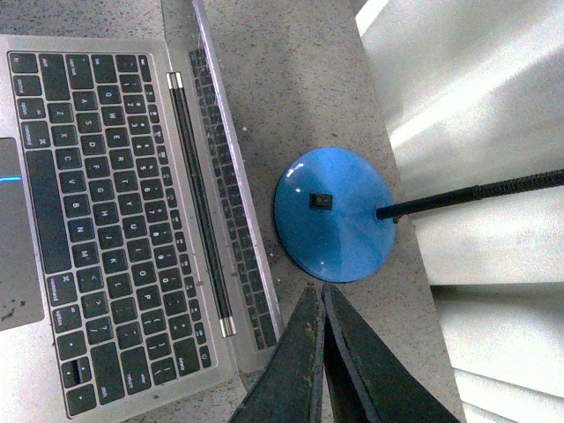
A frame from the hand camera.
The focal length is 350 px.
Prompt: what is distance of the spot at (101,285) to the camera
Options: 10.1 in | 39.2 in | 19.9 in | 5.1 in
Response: 10.1 in

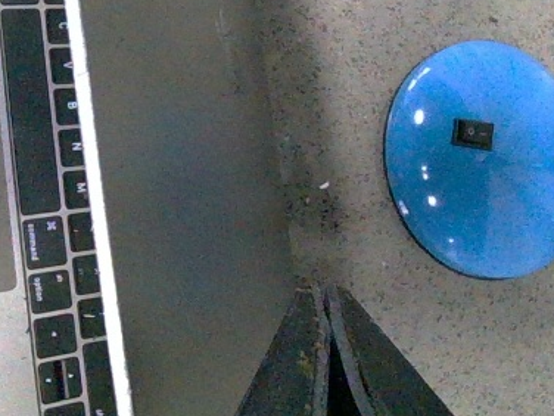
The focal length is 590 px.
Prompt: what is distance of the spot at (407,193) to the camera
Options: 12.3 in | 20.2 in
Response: 12.3 in

